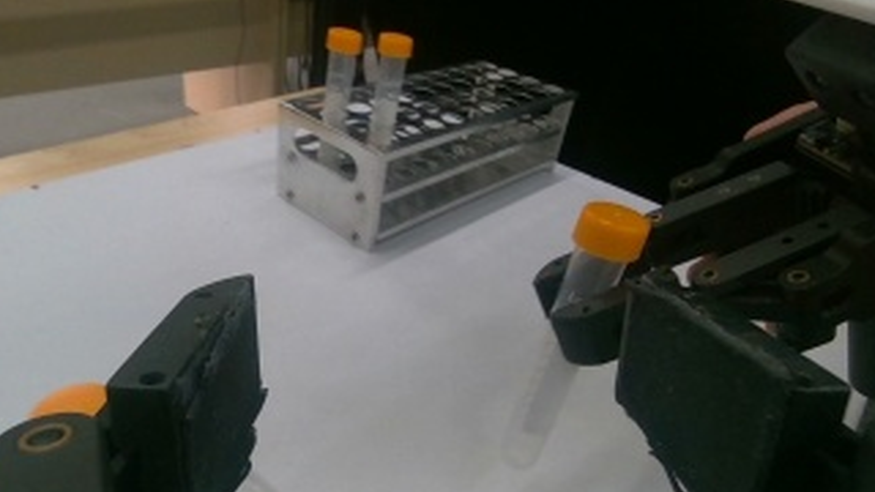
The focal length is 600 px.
The width across the orange cap at pixel (611,230) works out to 2.0cm.
The distance between the lens and the orange cap at pixel (611,230) is 17.7cm.
